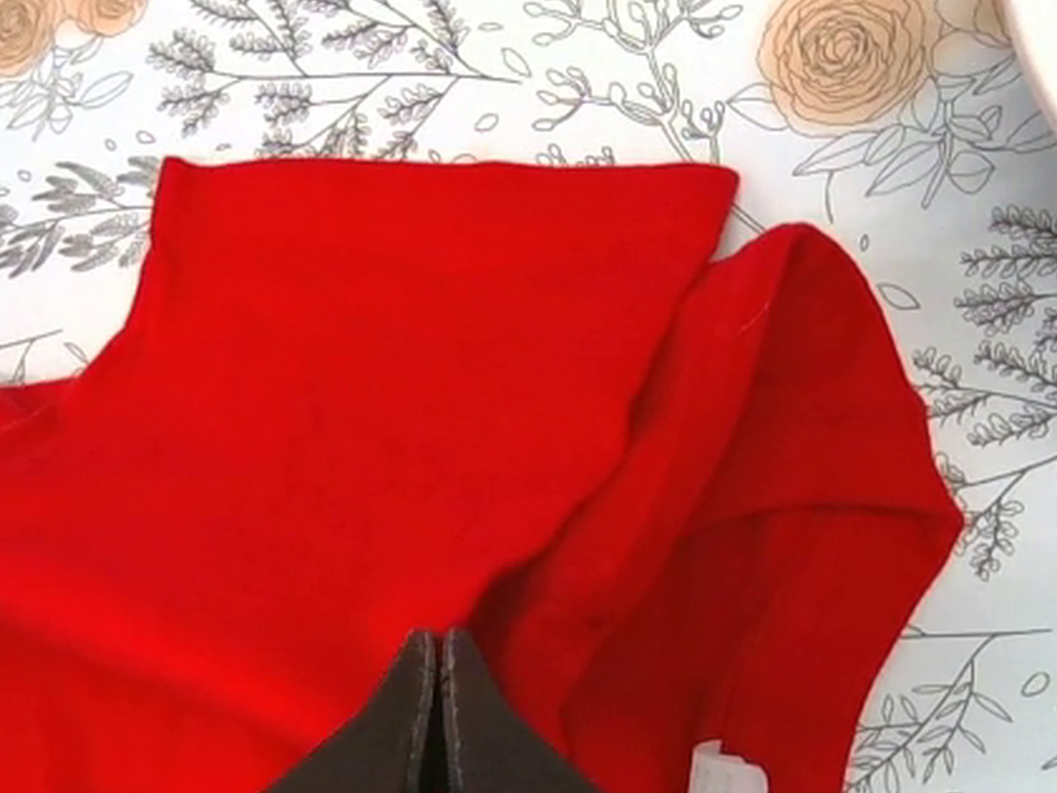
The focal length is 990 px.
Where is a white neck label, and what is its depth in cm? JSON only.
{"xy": [726, 784], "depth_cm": 21.9}
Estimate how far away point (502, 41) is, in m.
0.261
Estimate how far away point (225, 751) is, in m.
0.270
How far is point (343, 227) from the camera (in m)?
0.269
